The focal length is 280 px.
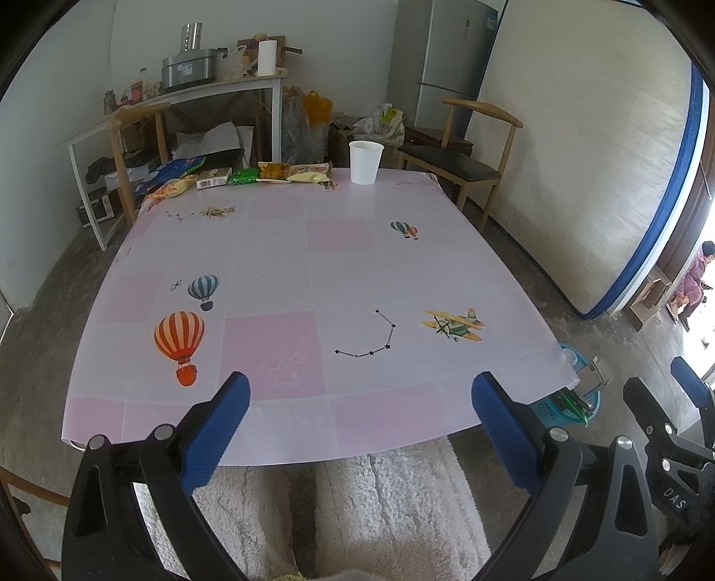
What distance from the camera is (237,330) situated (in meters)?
0.25

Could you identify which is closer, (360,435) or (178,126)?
(360,435)

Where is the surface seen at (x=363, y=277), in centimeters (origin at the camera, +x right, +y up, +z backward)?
(0.8, 2.8, -32.4)

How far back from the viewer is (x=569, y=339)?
3.184 ft

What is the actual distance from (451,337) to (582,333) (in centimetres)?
124.9

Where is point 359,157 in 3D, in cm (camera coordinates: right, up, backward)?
(0.5, 28.0, -48.8)

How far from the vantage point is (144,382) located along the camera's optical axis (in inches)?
7.65

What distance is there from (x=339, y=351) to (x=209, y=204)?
0.39 metres

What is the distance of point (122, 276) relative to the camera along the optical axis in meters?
0.29

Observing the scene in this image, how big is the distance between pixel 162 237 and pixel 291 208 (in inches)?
8.87

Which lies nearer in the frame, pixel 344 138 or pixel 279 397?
pixel 279 397

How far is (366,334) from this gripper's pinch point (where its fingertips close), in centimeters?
13.4

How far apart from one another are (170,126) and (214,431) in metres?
2.33

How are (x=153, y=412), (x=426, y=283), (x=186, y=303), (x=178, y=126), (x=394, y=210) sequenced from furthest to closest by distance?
(x=178, y=126) > (x=394, y=210) > (x=426, y=283) > (x=186, y=303) > (x=153, y=412)

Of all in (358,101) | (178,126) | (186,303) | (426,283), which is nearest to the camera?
(186,303)

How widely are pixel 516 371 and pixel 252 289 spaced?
1.018 ft

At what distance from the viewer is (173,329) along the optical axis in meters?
0.24

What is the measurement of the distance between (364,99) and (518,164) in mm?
1402

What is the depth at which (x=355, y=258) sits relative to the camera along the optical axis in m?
0.35

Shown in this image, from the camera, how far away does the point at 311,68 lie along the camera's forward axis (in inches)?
62.75

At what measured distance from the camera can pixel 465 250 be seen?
0.40 meters

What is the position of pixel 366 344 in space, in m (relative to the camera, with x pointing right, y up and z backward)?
(0.009, -0.040, -0.256)

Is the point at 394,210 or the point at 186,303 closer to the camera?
the point at 186,303

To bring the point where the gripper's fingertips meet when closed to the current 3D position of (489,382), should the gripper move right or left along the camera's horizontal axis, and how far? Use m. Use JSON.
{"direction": "right", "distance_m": 0.053}

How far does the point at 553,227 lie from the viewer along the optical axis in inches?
46.84

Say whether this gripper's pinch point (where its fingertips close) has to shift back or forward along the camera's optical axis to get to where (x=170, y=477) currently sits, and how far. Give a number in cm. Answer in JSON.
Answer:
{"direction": "back", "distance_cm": 8.6}

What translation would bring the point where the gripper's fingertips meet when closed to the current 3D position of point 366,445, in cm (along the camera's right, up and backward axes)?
(0.7, -7.6, -6.1)
